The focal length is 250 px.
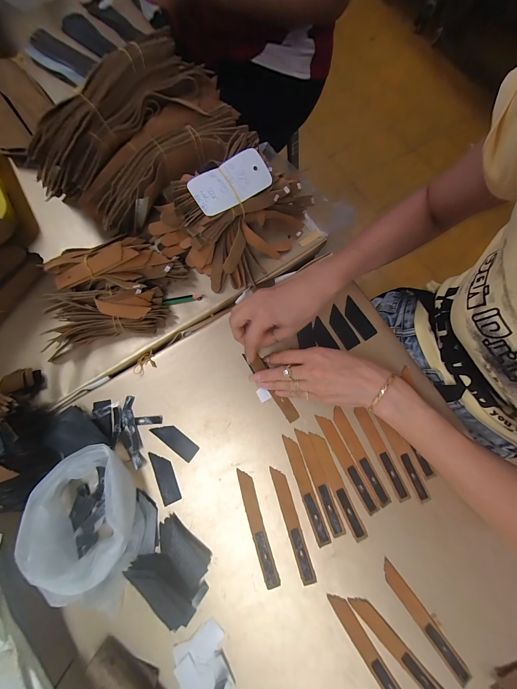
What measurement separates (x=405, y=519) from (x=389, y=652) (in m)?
0.132

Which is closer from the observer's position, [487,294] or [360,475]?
[487,294]

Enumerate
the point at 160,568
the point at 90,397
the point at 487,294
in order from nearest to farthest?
the point at 487,294, the point at 160,568, the point at 90,397

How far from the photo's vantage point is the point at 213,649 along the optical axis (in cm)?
27.3

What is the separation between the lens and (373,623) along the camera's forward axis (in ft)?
0.913

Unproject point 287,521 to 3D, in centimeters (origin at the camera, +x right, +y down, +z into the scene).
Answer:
(3.5, 21.4, 30.2)

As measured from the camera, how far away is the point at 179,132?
35.7 cm

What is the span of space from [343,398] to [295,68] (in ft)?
2.576

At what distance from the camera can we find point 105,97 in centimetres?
30.9

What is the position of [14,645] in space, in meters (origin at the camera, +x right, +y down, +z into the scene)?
(-0.231, 0.286, 0.237)

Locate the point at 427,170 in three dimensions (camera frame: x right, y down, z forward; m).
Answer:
(0.903, -0.932, 1.335)

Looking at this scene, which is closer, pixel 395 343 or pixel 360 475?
pixel 360 475

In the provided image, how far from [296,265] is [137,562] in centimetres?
42.6

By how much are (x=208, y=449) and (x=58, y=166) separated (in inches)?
15.67

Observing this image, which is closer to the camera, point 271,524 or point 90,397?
point 271,524

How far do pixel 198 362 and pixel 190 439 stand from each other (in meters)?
0.100

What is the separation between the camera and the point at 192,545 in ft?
0.958

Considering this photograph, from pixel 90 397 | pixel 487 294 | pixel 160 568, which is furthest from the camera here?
pixel 90 397

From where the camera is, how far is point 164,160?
0.356 metres

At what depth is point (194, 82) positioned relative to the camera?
34.7cm

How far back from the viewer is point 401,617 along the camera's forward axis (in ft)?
0.914

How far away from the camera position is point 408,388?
0.886 ft

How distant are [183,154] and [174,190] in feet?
0.328
